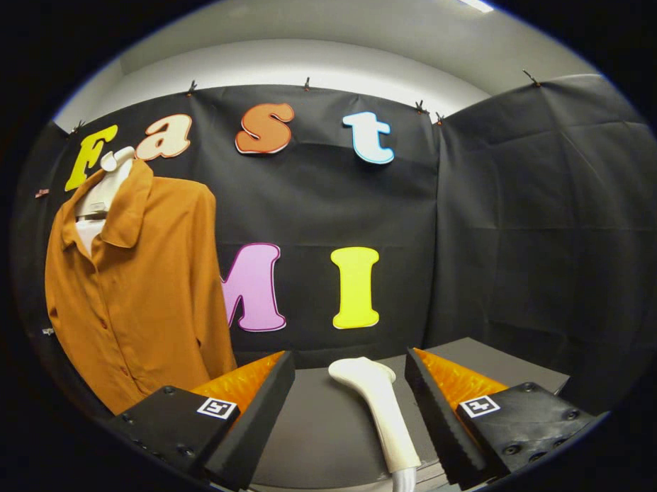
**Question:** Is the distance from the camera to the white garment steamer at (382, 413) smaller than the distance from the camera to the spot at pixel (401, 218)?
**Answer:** Yes

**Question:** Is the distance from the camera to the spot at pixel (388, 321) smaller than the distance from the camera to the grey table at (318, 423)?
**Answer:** No

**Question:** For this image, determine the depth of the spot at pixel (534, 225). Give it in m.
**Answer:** 0.532 m

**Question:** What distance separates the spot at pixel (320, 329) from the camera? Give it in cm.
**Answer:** 74.9 cm

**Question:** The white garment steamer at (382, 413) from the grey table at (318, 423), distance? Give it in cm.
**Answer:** 9.2 cm

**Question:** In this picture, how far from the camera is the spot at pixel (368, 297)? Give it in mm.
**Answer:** 803 mm

